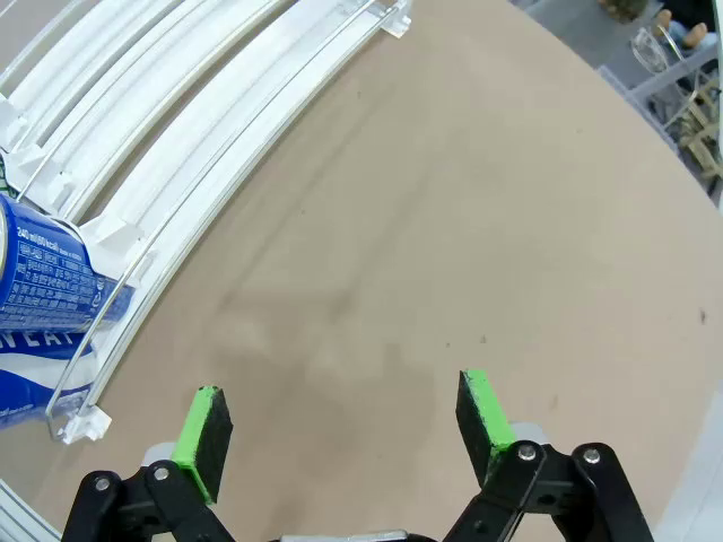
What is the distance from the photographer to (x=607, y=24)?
4.679ft

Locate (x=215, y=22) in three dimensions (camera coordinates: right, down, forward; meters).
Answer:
(-0.110, -0.194, 0.252)

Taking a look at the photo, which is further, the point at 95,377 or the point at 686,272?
the point at 686,272

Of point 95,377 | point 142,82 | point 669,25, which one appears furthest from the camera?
point 669,25

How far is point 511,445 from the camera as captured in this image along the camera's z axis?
0.099 m

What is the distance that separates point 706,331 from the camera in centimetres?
32.2

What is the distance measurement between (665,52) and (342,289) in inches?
85.88

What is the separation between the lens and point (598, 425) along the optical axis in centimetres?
28.0

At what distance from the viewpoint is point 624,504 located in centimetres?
7.1

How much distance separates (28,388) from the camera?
0.448 feet

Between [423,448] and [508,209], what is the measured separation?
7.01 inches

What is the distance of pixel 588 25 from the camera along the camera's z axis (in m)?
1.386

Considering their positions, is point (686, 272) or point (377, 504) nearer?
point (377, 504)

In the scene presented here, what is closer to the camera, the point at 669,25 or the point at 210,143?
the point at 210,143

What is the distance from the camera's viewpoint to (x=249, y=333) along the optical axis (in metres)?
0.239

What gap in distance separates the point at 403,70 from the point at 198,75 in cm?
15.1

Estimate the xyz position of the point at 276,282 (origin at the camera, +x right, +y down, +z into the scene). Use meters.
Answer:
(-0.052, 0.001, 0.246)

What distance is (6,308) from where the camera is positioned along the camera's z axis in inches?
4.03

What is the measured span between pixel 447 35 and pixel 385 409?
294 millimetres

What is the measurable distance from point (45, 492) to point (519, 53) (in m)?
0.514

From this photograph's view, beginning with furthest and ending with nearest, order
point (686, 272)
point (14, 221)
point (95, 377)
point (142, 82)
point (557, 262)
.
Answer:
point (686, 272) → point (557, 262) → point (142, 82) → point (95, 377) → point (14, 221)

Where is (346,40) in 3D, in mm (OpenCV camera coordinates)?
(-12, -178, 268)

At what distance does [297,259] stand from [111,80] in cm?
19.2
